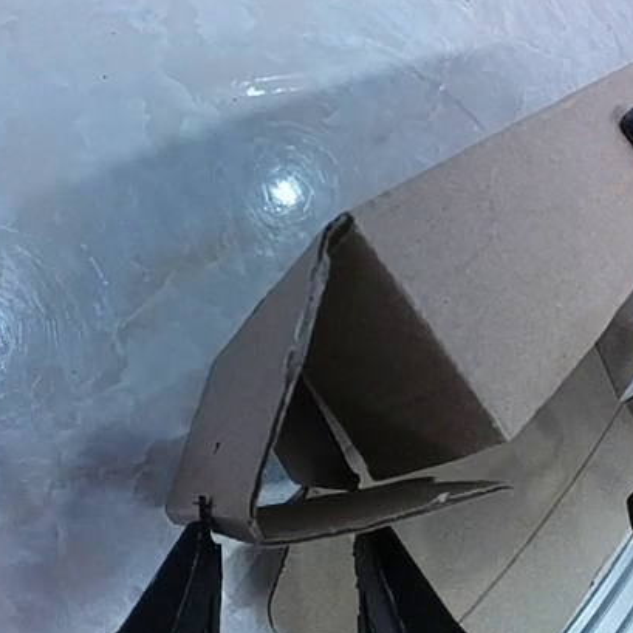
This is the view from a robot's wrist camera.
> gripper to the box at (424, 327): go left or go right?
1: left
2: right
2
> Please estimate how far the box at (424, 327) lies ahead of the gripper tips along its pointing axis. Report lengths in meters.
0.011 m
> My hand camera: how far up or down to the box at (424, 327) from my aim?
1: down 0.041 m
2: up 0.041 m
2
